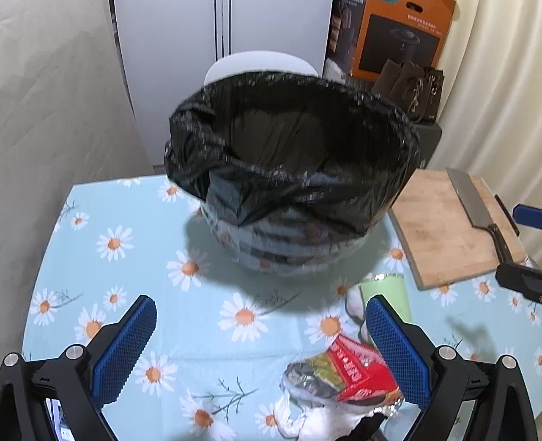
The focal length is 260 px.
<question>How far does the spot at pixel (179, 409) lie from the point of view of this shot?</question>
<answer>around 0.216 metres</answer>
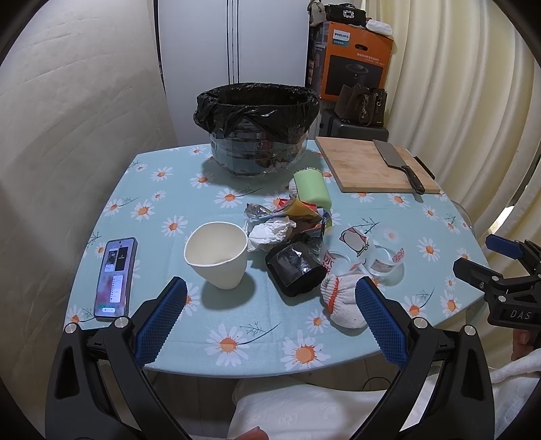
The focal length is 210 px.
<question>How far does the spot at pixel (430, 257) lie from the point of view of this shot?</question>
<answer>around 0.338 metres</answer>
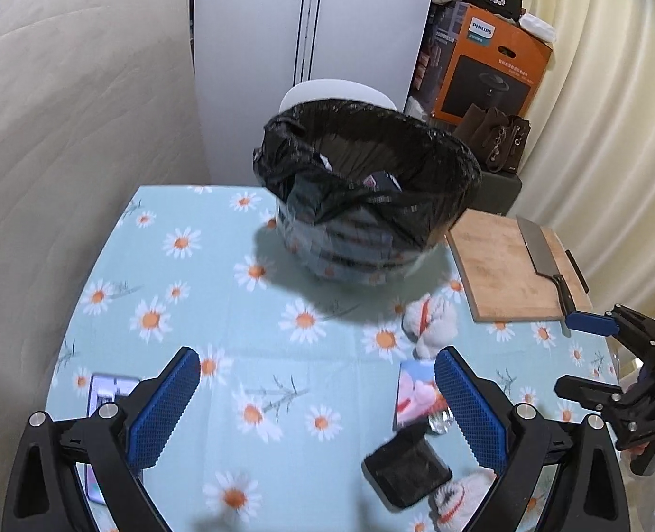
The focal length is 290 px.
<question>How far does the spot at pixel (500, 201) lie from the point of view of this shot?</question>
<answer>around 1.041 metres</answer>
